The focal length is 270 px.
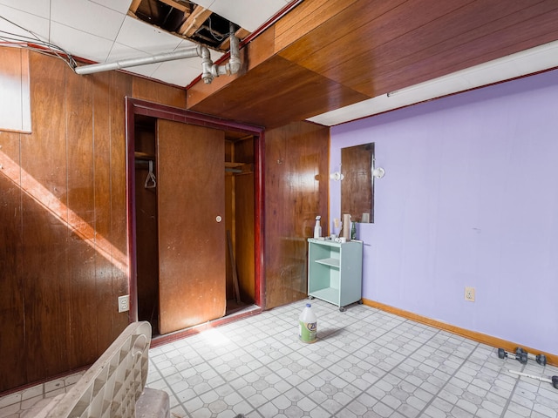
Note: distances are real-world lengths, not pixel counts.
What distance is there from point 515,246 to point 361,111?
184cm

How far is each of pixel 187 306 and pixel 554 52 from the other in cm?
330

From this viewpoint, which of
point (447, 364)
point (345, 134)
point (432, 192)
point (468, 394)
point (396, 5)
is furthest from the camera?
point (345, 134)

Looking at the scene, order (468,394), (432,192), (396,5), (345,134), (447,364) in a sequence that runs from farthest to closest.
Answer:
(345,134) → (432,192) → (447,364) → (468,394) → (396,5)

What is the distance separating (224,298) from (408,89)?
8.44ft

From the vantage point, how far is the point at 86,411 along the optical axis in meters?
0.60

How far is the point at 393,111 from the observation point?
112 inches

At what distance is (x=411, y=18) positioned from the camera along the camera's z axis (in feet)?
3.78

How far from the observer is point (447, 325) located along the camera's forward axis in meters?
2.47

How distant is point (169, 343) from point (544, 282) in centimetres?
298

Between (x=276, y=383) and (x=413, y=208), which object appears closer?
(x=276, y=383)

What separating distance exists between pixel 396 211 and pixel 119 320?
2.73 m

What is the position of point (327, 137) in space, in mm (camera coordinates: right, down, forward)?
(632, -939, 3488)

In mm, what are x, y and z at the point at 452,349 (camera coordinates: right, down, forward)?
(1402, 1140, 2164)

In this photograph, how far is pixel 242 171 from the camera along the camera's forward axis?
3.16 metres

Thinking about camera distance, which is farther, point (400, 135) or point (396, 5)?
point (400, 135)

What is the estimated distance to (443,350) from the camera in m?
2.15

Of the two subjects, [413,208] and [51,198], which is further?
[413,208]

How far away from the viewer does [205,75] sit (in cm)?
165

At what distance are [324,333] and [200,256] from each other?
1.33m

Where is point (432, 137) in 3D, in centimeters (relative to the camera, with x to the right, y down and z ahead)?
(148, -69, 257)

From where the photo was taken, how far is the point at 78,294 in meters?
1.87

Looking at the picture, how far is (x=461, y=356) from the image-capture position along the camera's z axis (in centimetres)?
206
